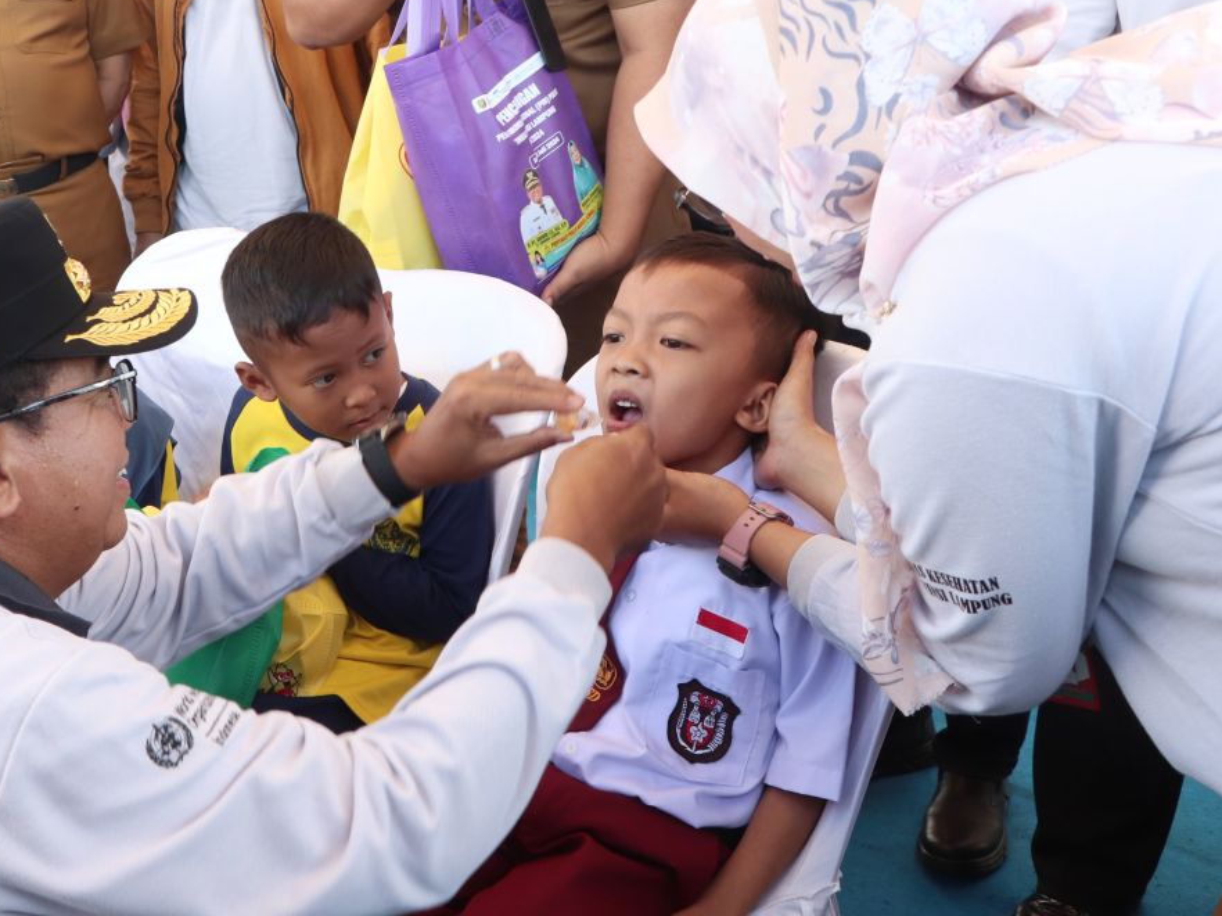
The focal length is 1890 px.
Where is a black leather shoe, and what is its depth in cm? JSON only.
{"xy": [964, 826], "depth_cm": 238.5}
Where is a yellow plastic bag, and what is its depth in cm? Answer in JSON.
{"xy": [385, 183], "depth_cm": 246.7}
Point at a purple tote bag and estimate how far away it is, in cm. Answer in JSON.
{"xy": [491, 126], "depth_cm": 238.4}
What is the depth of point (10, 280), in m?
1.657
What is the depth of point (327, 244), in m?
2.152
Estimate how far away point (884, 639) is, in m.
1.719
